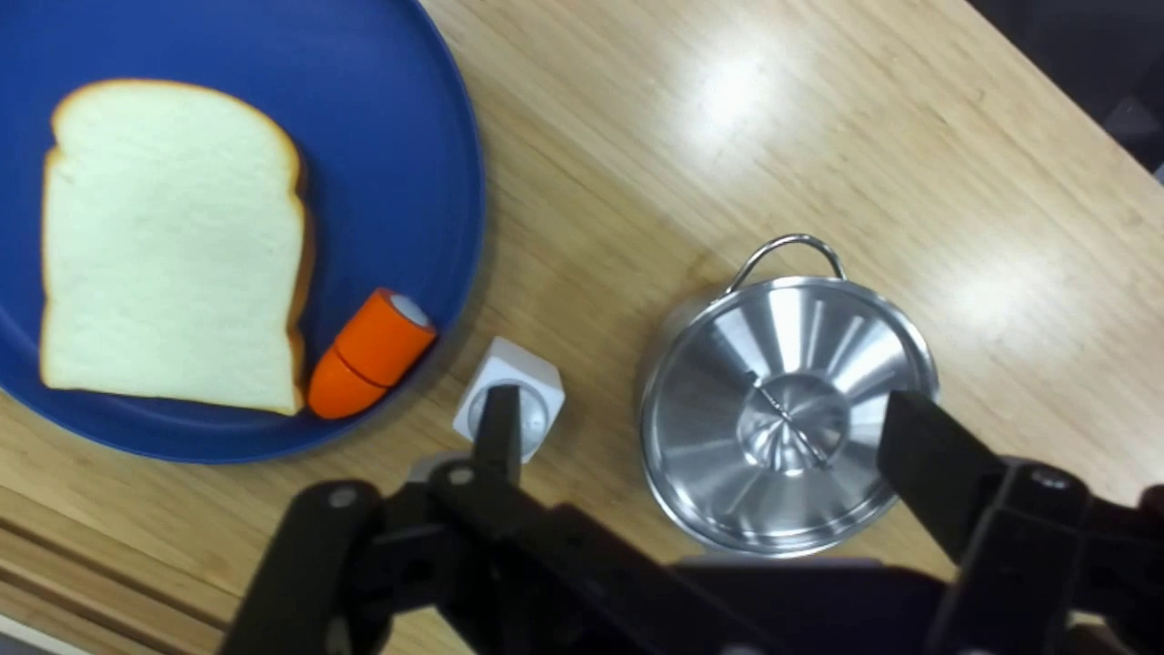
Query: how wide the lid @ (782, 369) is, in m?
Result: 0.126 meters.
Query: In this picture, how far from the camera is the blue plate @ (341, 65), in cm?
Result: 29.1 centimeters.
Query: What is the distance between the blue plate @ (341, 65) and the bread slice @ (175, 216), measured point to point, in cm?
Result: 9.5 centimeters.
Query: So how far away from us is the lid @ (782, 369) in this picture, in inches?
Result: 10.7 inches.
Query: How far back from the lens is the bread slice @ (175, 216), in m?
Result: 0.279 meters.
